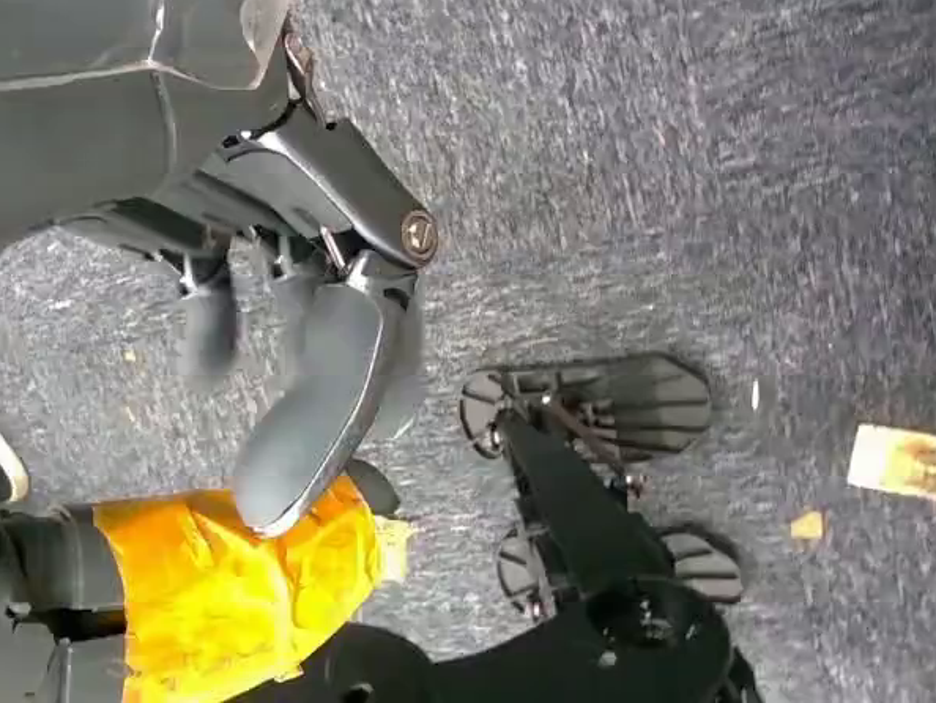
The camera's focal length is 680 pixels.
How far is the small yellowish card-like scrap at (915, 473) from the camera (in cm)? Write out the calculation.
Real span ≈ 5.2 cm
Edge pixels: (912, 495), (923, 434)
Span in pixels = sqrt((923 - 912)^2 + (495 - 434)^2) = 62 px
Distance from the camera = focal length * real span / span in pixels = 680 * 5.2 / 62 = 57.0 cm
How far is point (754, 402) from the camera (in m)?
0.579
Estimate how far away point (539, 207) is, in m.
0.623
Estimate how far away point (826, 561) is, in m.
0.582
